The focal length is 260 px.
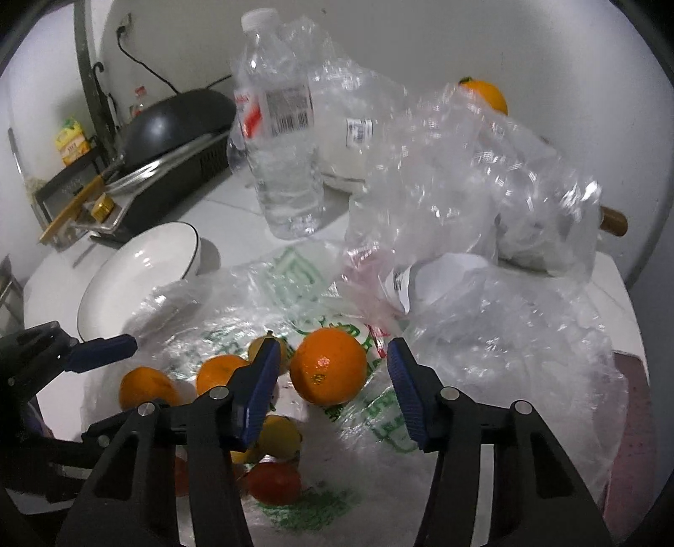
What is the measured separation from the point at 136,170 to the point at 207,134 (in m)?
0.144

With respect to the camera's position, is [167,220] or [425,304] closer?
[425,304]

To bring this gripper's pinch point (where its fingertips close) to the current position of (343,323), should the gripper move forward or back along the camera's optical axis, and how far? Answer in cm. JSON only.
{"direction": "forward", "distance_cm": 5.3}

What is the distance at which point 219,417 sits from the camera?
6.6 cm

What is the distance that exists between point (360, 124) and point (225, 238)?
20.3 cm

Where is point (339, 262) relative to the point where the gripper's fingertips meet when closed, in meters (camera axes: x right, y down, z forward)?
(0.003, -0.045, 0.036)

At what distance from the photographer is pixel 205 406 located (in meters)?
0.067

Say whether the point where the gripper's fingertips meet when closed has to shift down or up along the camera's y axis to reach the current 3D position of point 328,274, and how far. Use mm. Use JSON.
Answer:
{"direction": "up", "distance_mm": 37}

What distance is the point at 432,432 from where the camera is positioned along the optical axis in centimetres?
6.1

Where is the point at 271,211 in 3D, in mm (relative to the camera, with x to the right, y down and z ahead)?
(-61, -62, 245)

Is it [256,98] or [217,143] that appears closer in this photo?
[256,98]

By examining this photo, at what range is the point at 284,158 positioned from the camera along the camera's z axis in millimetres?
200

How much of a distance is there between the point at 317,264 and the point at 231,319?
3.16 inches

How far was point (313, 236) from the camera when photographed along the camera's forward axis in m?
0.262

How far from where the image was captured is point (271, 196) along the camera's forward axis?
23.0cm

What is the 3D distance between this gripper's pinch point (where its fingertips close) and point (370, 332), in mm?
52

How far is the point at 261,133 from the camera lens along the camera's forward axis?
18.1 centimetres

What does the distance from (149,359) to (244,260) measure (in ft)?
0.439

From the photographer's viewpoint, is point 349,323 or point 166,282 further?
point 166,282

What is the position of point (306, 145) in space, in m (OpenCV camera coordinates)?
(-0.023, -0.111, 0.203)

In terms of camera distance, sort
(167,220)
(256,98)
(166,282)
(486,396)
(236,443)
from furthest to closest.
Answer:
1. (167,220)
2. (166,282)
3. (256,98)
4. (486,396)
5. (236,443)

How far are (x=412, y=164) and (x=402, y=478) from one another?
173 millimetres

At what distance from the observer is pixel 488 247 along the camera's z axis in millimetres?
124

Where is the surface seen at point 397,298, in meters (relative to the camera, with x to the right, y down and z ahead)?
(0.032, 0.012, 0.127)

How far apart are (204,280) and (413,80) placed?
1.543ft

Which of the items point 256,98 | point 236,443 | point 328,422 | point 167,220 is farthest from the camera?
point 167,220

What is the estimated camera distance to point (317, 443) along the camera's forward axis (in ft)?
0.414
